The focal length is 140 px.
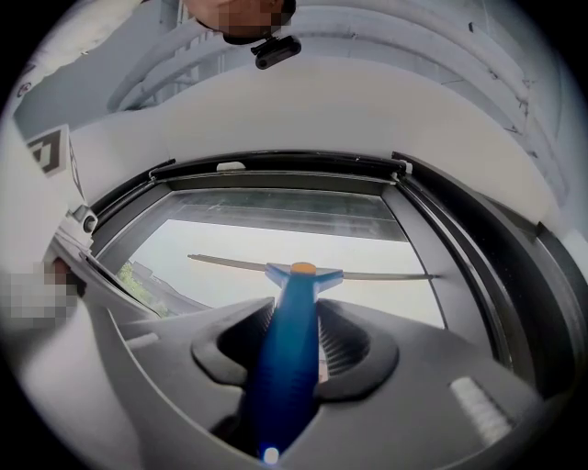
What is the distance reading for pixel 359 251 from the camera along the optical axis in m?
0.20

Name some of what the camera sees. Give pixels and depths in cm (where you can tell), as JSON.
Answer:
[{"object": "blue handle", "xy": [288, 358], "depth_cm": 6.0}, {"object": "blade", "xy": [368, 274]}]

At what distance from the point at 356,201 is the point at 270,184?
0.24 meters

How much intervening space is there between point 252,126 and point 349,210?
0.39m

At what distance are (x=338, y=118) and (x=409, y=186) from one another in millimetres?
266

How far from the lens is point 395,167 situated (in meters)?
0.25

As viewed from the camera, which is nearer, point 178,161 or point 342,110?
point 342,110

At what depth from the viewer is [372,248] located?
0.20 metres

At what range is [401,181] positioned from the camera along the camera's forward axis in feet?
0.81

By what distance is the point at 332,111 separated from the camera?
1.000ft

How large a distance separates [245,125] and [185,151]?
307 millimetres

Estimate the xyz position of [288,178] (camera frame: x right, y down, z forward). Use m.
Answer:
(-0.020, -0.142, 0.353)

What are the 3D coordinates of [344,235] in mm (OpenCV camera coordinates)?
(85, 6, 230)

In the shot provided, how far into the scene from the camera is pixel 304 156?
277 mm

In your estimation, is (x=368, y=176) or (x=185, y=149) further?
(x=185, y=149)

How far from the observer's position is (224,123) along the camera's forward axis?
0.36 m

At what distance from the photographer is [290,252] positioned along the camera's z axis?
20.9 cm

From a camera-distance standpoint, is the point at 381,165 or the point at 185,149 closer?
the point at 381,165
